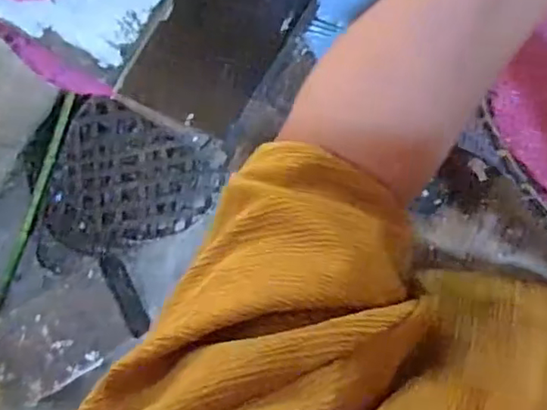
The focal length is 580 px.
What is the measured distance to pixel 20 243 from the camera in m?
1.548

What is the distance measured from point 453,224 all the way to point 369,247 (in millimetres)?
343

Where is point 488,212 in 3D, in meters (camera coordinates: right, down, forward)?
(0.213, 0.008, 0.555)

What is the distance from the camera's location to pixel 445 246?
562mm

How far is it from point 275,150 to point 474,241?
336 mm

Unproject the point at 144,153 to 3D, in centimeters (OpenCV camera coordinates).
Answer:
(-30.2, -13.2, 146.6)

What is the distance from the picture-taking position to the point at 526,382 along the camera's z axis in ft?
0.777

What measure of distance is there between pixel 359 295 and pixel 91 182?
1.338m

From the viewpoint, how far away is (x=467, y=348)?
0.846ft

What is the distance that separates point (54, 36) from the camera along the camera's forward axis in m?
0.392

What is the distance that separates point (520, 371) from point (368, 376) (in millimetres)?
72

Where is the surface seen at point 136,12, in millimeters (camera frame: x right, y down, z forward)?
(-86, -126, 380)

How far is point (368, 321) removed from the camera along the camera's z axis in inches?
8.81

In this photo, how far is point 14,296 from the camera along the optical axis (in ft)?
5.068

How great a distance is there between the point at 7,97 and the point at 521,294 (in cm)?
134.6

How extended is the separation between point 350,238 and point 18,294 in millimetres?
1462

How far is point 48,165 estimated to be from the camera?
1502 millimetres

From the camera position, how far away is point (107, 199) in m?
1.490
